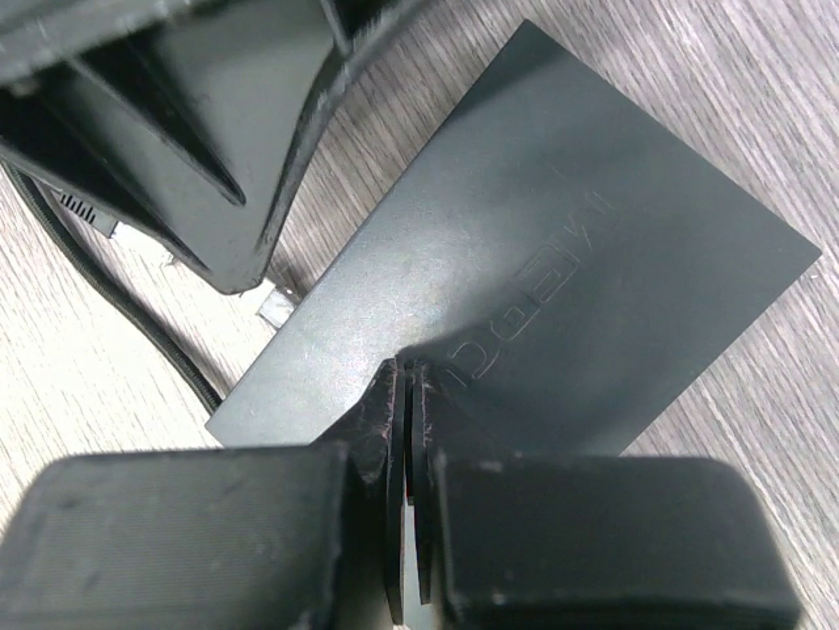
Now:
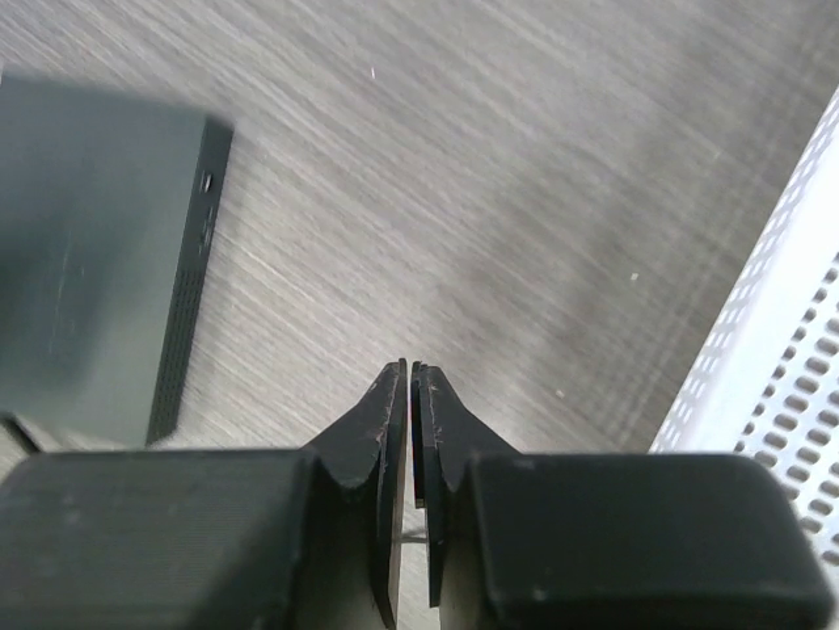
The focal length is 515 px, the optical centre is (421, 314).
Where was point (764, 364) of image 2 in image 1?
out of view
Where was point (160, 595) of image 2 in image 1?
on the gripper
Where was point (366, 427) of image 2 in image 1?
on the gripper
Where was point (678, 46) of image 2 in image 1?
out of view
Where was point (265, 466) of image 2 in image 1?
on the gripper
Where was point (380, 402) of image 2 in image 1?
on the gripper
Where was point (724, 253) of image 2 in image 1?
out of view
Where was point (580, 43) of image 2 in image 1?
out of view
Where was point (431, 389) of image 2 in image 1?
on the gripper
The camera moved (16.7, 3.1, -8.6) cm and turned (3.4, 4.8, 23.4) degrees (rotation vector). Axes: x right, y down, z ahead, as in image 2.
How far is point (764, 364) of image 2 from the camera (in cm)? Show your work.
Match in image 1: out of view, so can't triangulate
Depth ≈ 15.4 cm
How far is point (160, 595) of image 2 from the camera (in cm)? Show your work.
Match in image 1: it moves with the camera, so can't triangulate
Depth ≈ 3.0 cm
